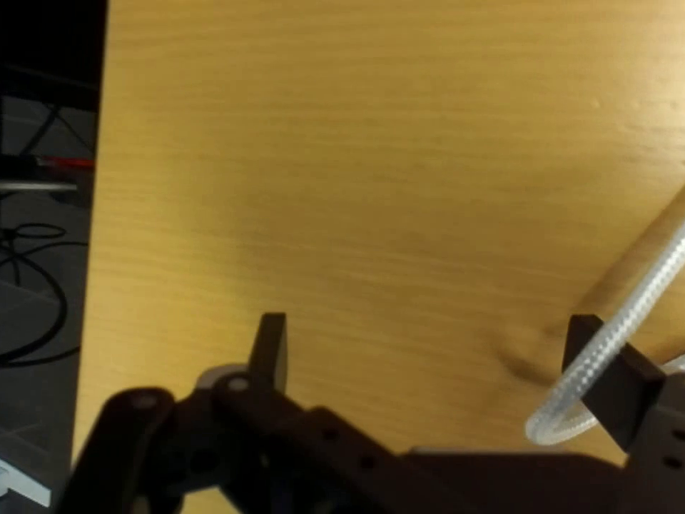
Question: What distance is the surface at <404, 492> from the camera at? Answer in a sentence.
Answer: In camera coordinates, the surface at <404, 492> has a depth of 0.075 m.

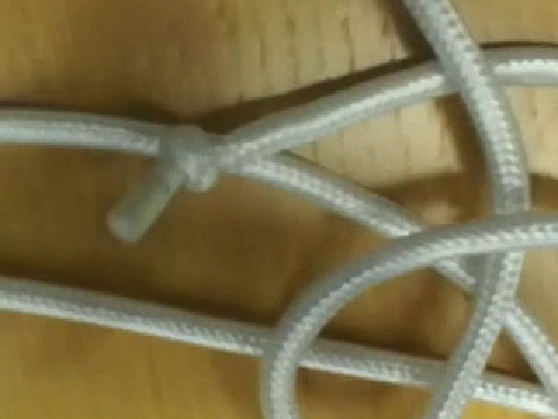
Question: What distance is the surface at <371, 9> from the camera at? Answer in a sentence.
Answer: In camera coordinates, the surface at <371, 9> has a depth of 0.190 m.

